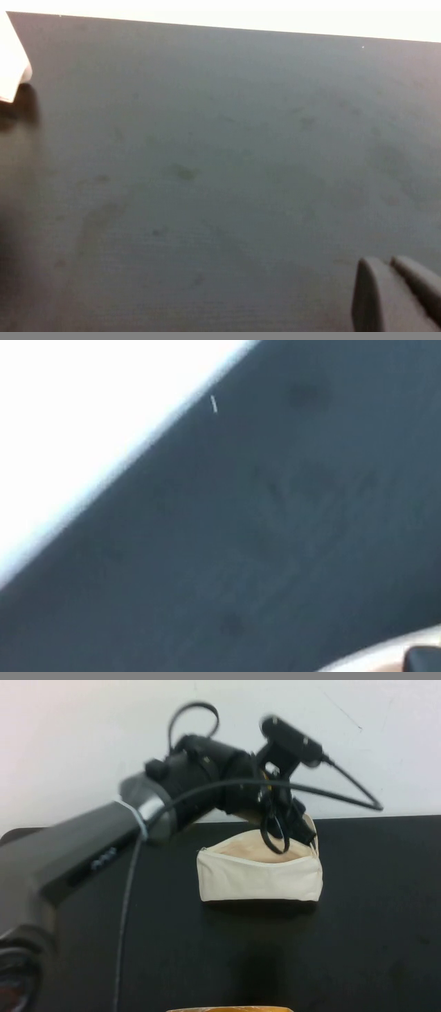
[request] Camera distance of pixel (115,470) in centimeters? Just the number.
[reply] 38
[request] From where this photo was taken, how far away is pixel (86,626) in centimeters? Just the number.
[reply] 35
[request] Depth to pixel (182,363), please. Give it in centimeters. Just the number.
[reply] 40
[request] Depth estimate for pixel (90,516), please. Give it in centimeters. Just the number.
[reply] 37
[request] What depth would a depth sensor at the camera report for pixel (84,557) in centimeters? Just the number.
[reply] 37
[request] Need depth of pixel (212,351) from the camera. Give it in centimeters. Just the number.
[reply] 40
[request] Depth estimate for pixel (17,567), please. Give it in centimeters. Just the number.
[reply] 37
